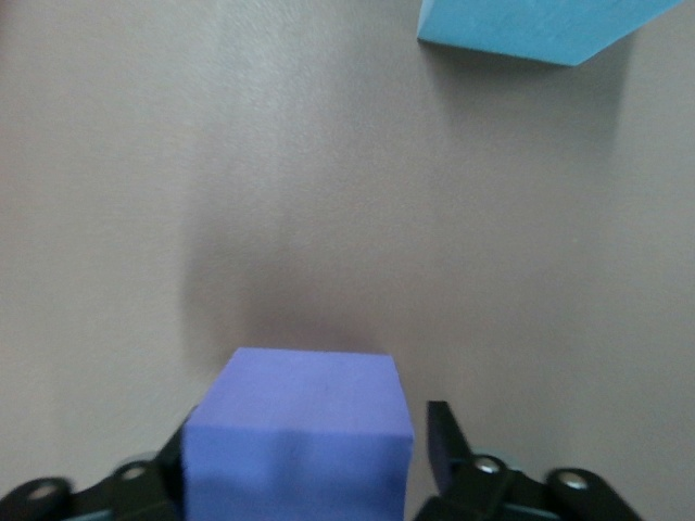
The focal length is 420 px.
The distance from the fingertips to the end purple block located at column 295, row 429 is 65 millimeters.
